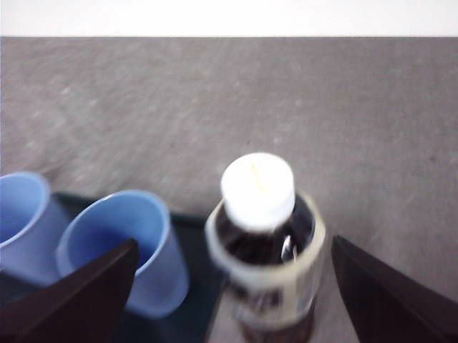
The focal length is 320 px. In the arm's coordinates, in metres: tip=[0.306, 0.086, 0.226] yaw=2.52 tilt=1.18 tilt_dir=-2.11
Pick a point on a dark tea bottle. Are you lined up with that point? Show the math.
Dark tea bottle: at (266, 231)
Going straight down, the gripper lands at: (251, 289)
Offset right in the image: about 0.011 m
Offset up in the image: about 0.013 m
Image right, in the arm's axes = (cos(yaw), sin(yaw)) = (cos(2.52), sin(2.52)) = (-0.813, 0.582)
Image up, in the arm's axes = (-sin(yaw), cos(yaw)) = (-0.582, -0.813)
Move = offset right * image right + offset up * image up = 0.011 * (-0.813, 0.582) + 0.013 * (-0.582, -0.813) = (-0.017, -0.004) m
Goal = tip + move = (0.306, 0.086) + (-0.017, -0.004) = (0.289, 0.082) m
Distance to move = sqrt((-0.017)^2 + (-0.004)^2) = 0.017 m
Lined up (within 0.02 m)? 0.017 < 0.02, so yes
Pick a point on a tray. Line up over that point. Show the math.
Tray: at (187, 325)
Going straight down, the gripper lands at: (251, 289)
Offset right in the image: about -0.081 m
Offset up in the image: about 0.044 m, ignoring height (the point only appears below the landing spot because of the viewpoint)
Image right, in the arm's axes = (cos(yaw), sin(yaw)) = (cos(2.52), sin(2.52)) = (-0.813, 0.582)
Image up, in the arm's axes = (-sin(yaw), cos(yaw)) = (-0.582, -0.813)
Move = offset right * image right + offset up * image up = -0.081 * (-0.813, 0.582) + 0.044 * (-0.582, -0.813) = (0.040, -0.083) m
Goal = tip + move = (0.306, 0.086) + (0.040, -0.083) = (0.346, 0.003) m
Distance to move = sqrt(0.040^2 + (-0.083)^2) = 0.092 m
Lined up already (within 0.02 m)? 0.092 >= 0.02, so no
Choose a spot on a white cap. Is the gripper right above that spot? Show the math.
White cap: at (258, 181)
Going straight down, the gripper lands at: (251, 289)
Offset right in the image: about 0.011 m
Offset up in the image: about 0.025 m
Image right, in the arm's axes = (cos(yaw), sin(yaw)) = (cos(2.52), sin(2.52)) = (-0.813, 0.582)
Image up, in the arm's axes = (-sin(yaw), cos(yaw)) = (-0.582, -0.813)
Move = offset right * image right + offset up * image up = 0.011 * (-0.813, 0.582) + 0.025 * (-0.582, -0.813) = (-0.023, -0.014) m
Goal = tip + move = (0.306, 0.086) + (-0.023, -0.014) = (0.283, 0.072) m
Distance to move = sqrt((-0.023)^2 + (-0.014)^2) = 0.027 m
Lined up (within 0.02 m)? 0.027 >= 0.02, so no
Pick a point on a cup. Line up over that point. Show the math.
Cup: at (33, 221)
Going straight down, the gripper lands at: (251, 289)
Offset right in the image: about -0.182 m
Offset up in the image: about 0.093 m
Image right, in the arm's axes = (cos(yaw), sin(yaw)) = (cos(2.52), sin(2.52)) = (-0.813, 0.582)
Image up, in the arm's axes = (-sin(yaw), cos(yaw)) = (-0.582, -0.813)
Move = offset right * image right + offset up * image up = -0.182 * (-0.813, 0.582) + 0.093 * (-0.582, -0.813) = (0.094, -0.182) m
Goal = tip + move = (0.306, 0.086) + (0.094, -0.182) = (0.400, -0.096) m
Distance to move = sqrt(0.094^2 + (-0.182)^2) = 0.205 m
Lined up already (within 0.02 m)? 0.205 >= 0.02, so no
